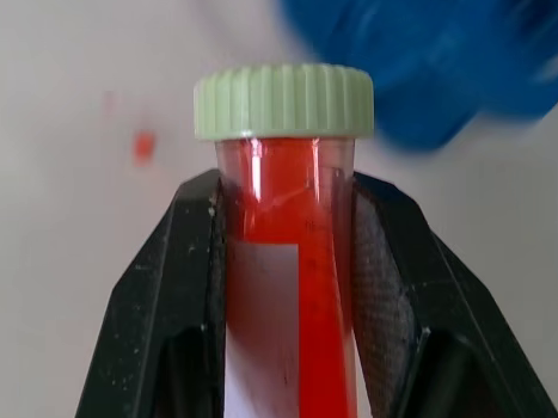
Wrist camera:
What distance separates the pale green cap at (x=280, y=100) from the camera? around 3in
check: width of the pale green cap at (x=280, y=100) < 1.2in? yep
